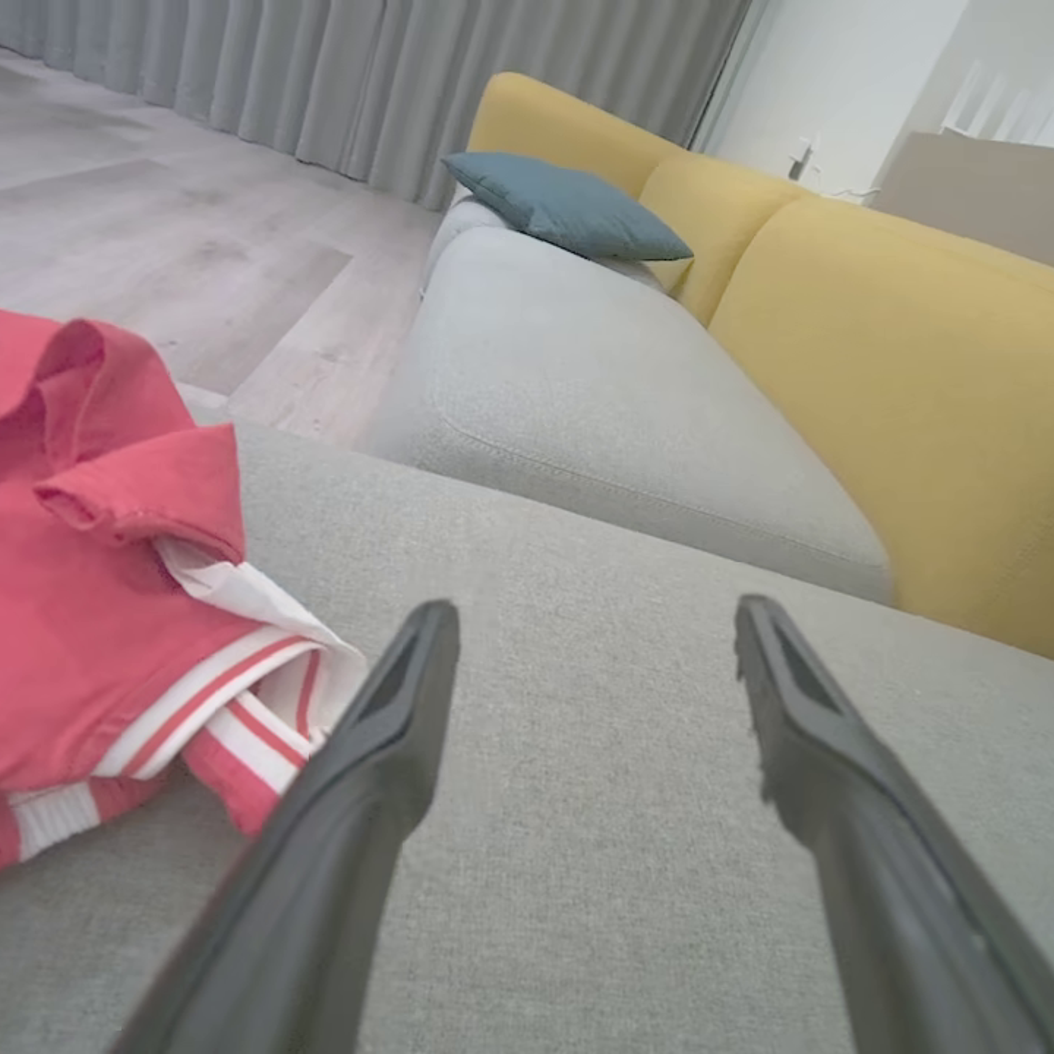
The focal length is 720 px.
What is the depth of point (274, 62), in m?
3.035
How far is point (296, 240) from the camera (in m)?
2.124
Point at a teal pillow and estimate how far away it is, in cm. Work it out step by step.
Location: (561, 202)
Opposite edges: (446, 158), (689, 255)
Size in the image = sqrt((689 - 446)**2 + (255 - 158)**2) = 262 px
Actual size ~ 64.3 cm
Distance from the camera = focal length * actual size / size in the image = 720 * 64.3 / 262 = 176.7 cm
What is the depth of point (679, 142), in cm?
340.2
